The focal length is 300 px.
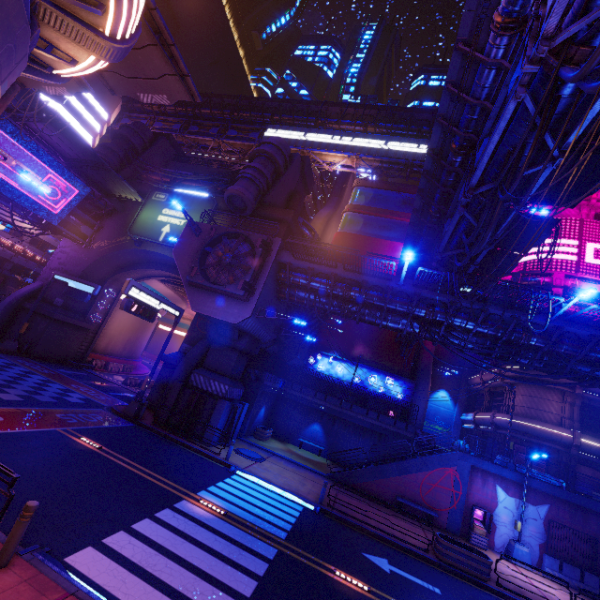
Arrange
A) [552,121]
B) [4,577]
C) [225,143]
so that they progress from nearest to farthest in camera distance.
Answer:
1. [4,577]
2. [552,121]
3. [225,143]

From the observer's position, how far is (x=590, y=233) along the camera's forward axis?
27.3 m

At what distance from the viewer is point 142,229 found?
91.8 feet

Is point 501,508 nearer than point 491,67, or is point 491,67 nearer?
point 491,67

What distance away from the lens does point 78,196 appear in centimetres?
2597

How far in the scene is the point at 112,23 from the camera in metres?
4.39

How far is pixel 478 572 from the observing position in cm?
1297

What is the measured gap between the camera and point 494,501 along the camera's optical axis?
18688 millimetres

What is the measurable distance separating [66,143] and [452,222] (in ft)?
88.7

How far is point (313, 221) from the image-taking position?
5125 centimetres

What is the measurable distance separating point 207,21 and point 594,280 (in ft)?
294

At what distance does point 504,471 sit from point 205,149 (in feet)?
202

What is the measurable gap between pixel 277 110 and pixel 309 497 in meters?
55.3

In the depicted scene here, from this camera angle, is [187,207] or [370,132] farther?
[370,132]

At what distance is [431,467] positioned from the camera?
19.7m

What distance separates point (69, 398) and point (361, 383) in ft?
88.0

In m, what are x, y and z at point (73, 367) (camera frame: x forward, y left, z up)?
(27.98, 21.12, -6.34)

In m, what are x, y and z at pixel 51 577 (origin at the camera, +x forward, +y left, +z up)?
(5.75, 4.77, -5.32)

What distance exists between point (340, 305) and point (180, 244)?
11845 millimetres

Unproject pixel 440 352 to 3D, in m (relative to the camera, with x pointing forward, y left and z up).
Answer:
(40.25, -18.80, -6.98)

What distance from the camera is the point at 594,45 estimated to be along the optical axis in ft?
22.5

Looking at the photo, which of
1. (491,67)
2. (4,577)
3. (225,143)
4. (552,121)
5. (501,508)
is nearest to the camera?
(4,577)

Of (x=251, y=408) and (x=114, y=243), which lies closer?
(x=251, y=408)
